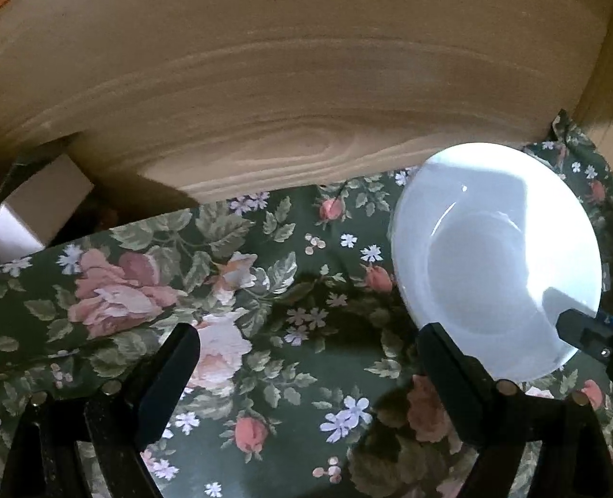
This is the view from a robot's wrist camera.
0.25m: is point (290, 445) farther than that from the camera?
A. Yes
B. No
B.
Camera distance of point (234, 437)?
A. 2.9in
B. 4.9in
B.
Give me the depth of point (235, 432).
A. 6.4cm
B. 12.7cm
B.
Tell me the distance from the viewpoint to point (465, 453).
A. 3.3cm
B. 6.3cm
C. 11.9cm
C.
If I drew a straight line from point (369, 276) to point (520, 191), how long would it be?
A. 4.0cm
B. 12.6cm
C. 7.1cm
B.
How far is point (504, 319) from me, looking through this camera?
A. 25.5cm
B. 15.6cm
B.
